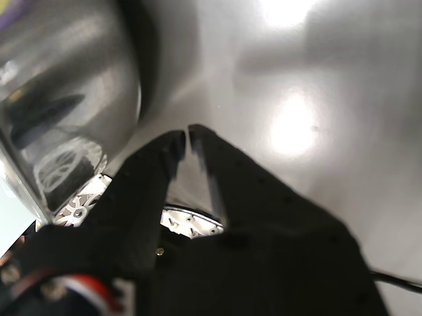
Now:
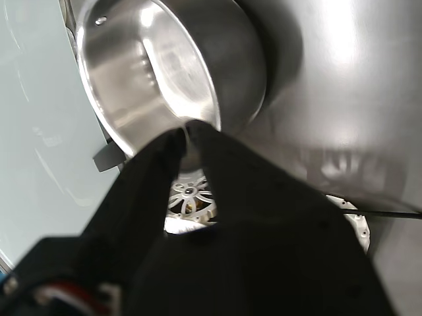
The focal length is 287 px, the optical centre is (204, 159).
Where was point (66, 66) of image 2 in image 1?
out of view
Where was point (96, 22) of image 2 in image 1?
out of view
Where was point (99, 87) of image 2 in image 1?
out of view
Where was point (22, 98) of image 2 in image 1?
out of view
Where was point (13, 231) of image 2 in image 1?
out of view
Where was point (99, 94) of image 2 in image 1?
out of view
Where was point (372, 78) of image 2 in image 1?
[331, 91]
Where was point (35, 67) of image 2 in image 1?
out of view
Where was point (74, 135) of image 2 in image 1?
out of view
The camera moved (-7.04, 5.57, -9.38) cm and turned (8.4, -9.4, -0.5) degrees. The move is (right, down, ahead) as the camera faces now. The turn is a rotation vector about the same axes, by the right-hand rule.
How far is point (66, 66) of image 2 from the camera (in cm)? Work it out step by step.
Match in image 1: out of view, so can't triangulate
Depth ≈ 48.6 cm
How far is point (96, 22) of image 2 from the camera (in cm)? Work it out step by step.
Match in image 1: out of view, so can't triangulate
Depth ≈ 27.2 cm
